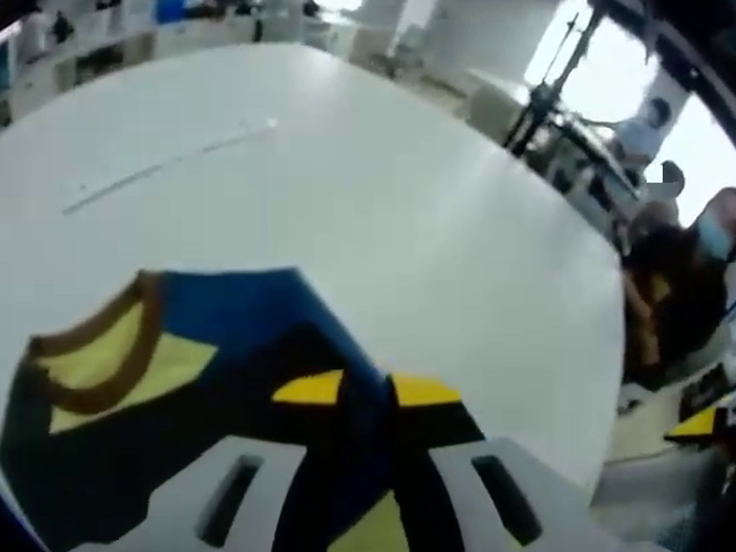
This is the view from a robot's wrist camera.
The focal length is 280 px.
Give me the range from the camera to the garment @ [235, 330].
I'd say 17.1cm.
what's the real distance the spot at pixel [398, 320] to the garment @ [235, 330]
About 12.0cm apart.
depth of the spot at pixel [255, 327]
17.6cm, roughly.
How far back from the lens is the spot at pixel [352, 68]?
Its depth is about 62.7cm.
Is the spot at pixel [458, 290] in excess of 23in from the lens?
No.
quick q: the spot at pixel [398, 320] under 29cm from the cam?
Yes.
